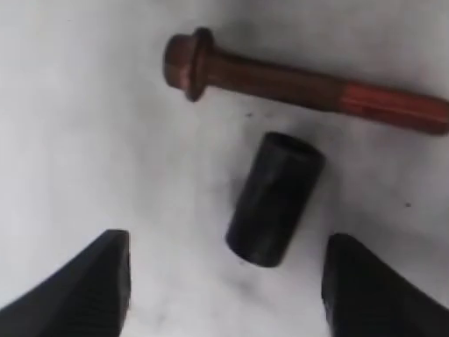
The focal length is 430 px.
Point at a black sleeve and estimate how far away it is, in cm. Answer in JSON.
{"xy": [274, 199], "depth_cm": 11.1}
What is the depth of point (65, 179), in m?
0.150
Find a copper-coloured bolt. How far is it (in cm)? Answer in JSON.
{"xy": [310, 89], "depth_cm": 10.9}
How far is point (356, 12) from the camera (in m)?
0.109
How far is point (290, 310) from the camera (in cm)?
13.4
